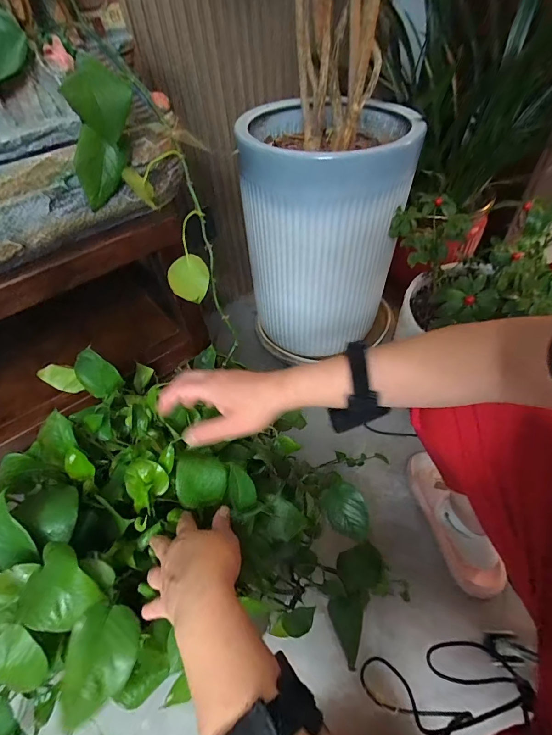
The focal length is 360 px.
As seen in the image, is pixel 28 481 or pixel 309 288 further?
pixel 309 288

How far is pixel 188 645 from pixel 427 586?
0.550 metres

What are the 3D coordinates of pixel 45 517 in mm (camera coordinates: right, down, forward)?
(-266, 174, 412)

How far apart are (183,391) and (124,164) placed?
1.000ft

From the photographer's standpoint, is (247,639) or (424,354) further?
(424,354)

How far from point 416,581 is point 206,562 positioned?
20.44 inches

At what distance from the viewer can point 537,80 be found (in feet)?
2.386

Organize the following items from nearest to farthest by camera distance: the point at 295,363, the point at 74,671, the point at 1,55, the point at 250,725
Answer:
1. the point at 250,725
2. the point at 74,671
3. the point at 1,55
4. the point at 295,363

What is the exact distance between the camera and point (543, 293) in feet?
1.942

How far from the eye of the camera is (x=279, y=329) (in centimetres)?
91.2

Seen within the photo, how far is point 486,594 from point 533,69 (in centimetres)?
98.9

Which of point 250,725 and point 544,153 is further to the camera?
point 544,153

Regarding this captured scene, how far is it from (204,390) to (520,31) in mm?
1023

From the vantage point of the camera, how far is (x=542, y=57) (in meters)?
0.692

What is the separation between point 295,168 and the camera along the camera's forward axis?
58.2cm

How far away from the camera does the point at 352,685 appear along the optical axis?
58.9 centimetres

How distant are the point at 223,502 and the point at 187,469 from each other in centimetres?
5.6

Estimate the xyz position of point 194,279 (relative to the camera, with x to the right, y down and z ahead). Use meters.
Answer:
(-0.115, -0.124, 0.500)

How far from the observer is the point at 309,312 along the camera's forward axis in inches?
33.53

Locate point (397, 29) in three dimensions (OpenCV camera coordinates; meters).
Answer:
(0.257, -0.714, 0.754)

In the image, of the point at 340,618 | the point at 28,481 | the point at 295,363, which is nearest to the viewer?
the point at 28,481

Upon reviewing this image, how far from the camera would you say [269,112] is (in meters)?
0.734

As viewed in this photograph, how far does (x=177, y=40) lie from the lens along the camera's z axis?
742 mm
